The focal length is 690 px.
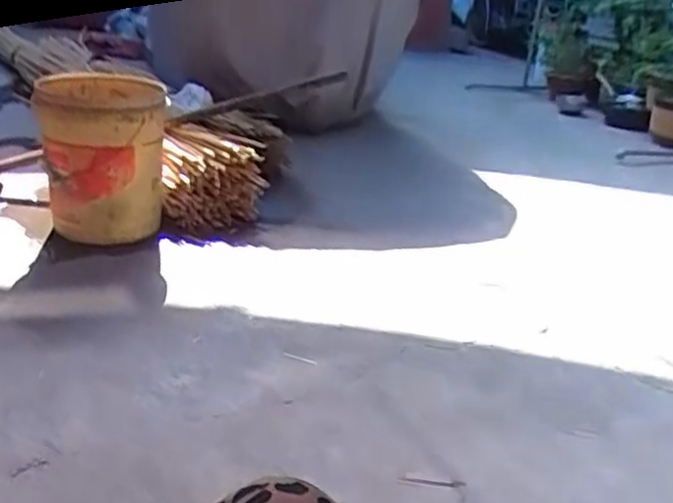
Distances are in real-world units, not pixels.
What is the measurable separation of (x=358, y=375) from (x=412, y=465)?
0.656 feet

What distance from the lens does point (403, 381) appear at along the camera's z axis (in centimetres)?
120.2

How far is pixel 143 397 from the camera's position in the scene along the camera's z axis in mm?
1091

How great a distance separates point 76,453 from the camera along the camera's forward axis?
3.119 feet

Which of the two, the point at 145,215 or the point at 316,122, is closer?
the point at 145,215

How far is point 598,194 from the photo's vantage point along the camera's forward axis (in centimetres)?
217.9

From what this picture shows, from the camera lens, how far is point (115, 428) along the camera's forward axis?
1.007m

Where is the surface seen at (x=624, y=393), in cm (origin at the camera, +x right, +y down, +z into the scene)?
(51.1, 25.3, 121.7)

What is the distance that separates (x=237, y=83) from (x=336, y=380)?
1.101m

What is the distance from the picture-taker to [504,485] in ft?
3.372

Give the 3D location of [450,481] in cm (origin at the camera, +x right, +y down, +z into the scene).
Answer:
(17.1, 34.7, 102.9)

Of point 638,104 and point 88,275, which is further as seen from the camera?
point 638,104

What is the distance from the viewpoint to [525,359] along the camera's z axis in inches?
53.79

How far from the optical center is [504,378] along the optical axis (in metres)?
1.277

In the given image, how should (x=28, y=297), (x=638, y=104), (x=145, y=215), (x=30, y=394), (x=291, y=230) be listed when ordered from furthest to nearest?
(x=638, y=104) → (x=291, y=230) → (x=145, y=215) → (x=28, y=297) → (x=30, y=394)

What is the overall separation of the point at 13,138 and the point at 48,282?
0.772 m

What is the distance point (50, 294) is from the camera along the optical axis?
1.332 m

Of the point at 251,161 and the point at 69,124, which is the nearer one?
the point at 69,124

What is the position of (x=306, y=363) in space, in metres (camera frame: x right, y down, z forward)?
(-0.054, 0.202, 1.226)

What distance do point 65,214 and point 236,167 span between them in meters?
0.412

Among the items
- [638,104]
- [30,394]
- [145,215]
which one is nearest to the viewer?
[30,394]

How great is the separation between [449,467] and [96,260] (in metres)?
0.811

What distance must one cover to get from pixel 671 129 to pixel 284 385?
1757 millimetres
